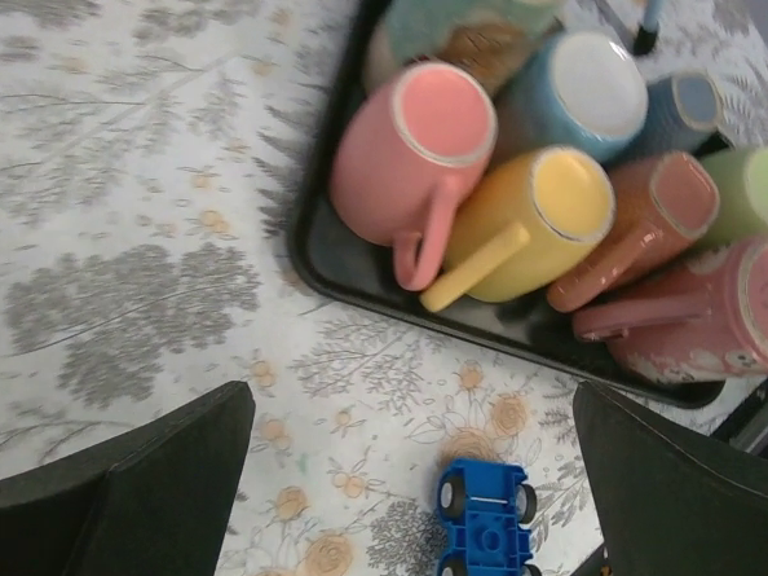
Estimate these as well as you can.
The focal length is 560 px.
[request] After spinning the image a half circle, would the handle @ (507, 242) lie left or right of centre?
[reply] left
[request] For the quickest grab of the yellow mug @ (537, 212), should the gripper parked at the right or left edge of the picture be used?
[reply] right
[request] As the camera sees it, are both 'the gripper isn't left of the handle' and 'the handle isn't right of the gripper' true?
[reply] no
[request] Would a hand coming straight in from the left edge of the frame pass the blue mug @ (572, 102)'s horizontal position before reaching the pink glazed ceramic mug @ (415, 148)'s?
[reply] no
[request] For an observer opposite the camera and looking at it, does the pink glazed ceramic mug @ (415, 148) appear to the left of the blue mug @ (572, 102)?
[reply] no
[request] Which side of the photo, top or bottom, should a crop start from so that the handle disappears before the pink glazed ceramic mug @ (415, 148)?
[reply] bottom
